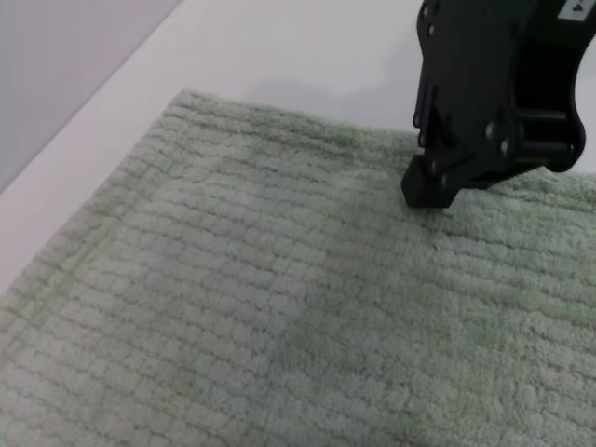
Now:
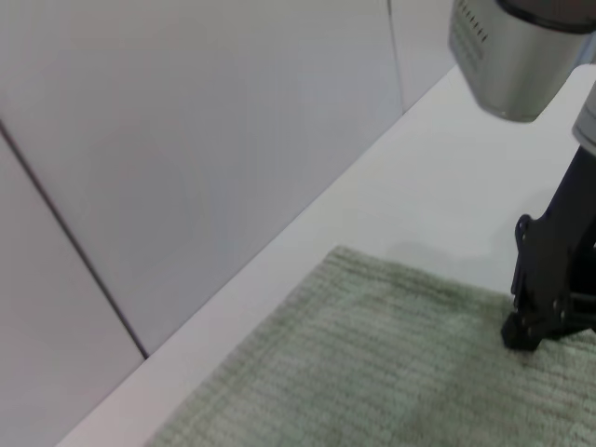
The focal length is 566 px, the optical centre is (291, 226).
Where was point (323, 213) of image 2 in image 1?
[164, 46]
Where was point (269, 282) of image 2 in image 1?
[89, 153]
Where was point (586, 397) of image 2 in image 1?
[542, 271]
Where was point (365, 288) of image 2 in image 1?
[225, 147]
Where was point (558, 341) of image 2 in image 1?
[491, 191]
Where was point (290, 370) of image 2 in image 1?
[117, 282]
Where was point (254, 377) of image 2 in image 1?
[64, 300]
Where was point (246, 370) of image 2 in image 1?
[50, 291]
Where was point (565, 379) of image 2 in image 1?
[510, 248]
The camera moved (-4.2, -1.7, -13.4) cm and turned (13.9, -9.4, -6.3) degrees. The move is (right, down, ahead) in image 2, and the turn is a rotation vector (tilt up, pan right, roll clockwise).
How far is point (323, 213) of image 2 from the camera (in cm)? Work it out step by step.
Same point in image 1: (164, 46)
Lens distortion: small
Corrected for the turn = (164, 46) rotated by (-13.9, 9.4, 6.3) degrees = (274, 184)
Parallax in x = 274 − 323 = -49 px
Pixels from centre = 274 − 291 = -17 px
Depth = (focal length × move right − pixels from centre × move ahead) ÷ parallax = (566 × (-4.2) − (-17) × (-13.4)) ÷ (-49) = (-2377.2 − 227.8) ÷ (-49) = -2605 ÷ (-49) = 53.2 cm
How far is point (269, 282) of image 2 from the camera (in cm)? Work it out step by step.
Same point in image 1: (89, 153)
Lens distortion: small
Corrected for the turn = (89, 153) rotated by (-13.9, 9.4, 6.3) degrees = (191, 275)
Parallax in x = 191 − 269 = -78 px
Pixels from centre = 191 − 291 = -100 px
Depth = (focal length × move right − pixels from centre × move ahead) ÷ parallax = (566 × (-4.2) − (-100) × (-13.4)) ÷ (-78) = (-2377.2 − 1340) ÷ (-78) = -3717.2 ÷ (-78) = 47.7 cm
